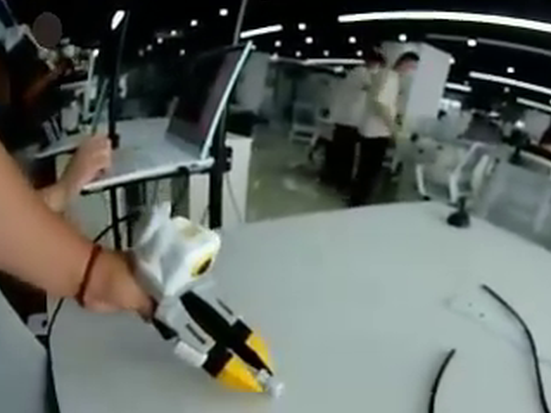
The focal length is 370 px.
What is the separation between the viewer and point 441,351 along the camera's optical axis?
417 mm

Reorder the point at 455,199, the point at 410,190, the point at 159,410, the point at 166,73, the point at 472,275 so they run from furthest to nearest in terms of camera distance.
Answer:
the point at 166,73
the point at 410,190
the point at 455,199
the point at 472,275
the point at 159,410

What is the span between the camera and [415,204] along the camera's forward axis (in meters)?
1.130

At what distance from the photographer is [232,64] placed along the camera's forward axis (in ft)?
2.341

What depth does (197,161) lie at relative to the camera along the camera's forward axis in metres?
0.703

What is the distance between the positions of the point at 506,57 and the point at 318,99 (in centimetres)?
298.7

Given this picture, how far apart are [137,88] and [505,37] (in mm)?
5305

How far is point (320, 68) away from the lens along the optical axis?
18.187ft

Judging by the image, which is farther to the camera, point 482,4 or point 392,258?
point 482,4

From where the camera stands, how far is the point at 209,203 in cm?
91.5

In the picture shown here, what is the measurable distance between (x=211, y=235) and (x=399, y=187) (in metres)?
3.726

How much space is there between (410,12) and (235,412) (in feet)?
17.740

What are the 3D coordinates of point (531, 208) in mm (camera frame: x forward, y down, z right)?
(1020, -33, 840)

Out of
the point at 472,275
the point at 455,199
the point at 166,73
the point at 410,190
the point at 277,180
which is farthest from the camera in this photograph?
the point at 166,73

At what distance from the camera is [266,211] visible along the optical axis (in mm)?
3410

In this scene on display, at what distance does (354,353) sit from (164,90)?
537.7 cm

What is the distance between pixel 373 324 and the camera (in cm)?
47.6

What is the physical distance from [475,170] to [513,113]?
8.266 ft

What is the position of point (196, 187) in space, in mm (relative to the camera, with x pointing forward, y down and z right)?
(2145, -126, -472)

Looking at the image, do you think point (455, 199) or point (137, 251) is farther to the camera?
point (455, 199)

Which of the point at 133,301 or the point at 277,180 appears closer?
the point at 133,301

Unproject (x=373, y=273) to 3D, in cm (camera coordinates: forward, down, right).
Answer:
(62.5, 11.9, 17.4)

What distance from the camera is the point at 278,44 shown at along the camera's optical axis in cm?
571.9
